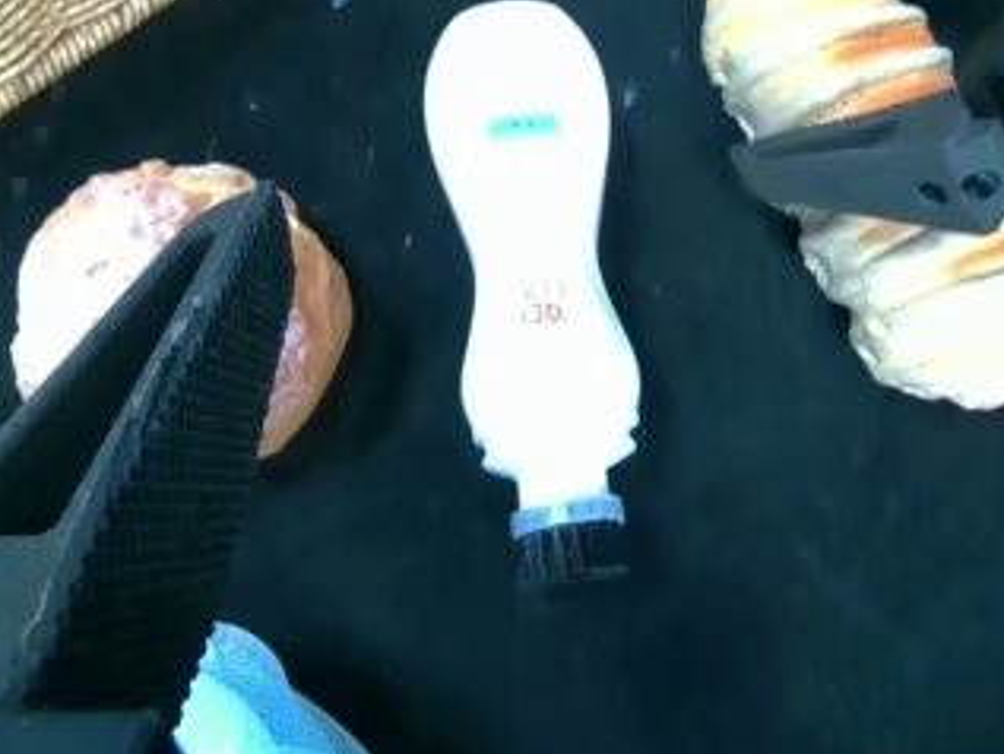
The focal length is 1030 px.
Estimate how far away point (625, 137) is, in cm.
30.0
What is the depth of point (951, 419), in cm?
27.8
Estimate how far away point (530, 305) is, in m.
0.242
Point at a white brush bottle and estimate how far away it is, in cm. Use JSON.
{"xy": [517, 109], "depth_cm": 26.1}
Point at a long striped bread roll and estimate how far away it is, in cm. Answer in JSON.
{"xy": [818, 49], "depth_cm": 27.9}
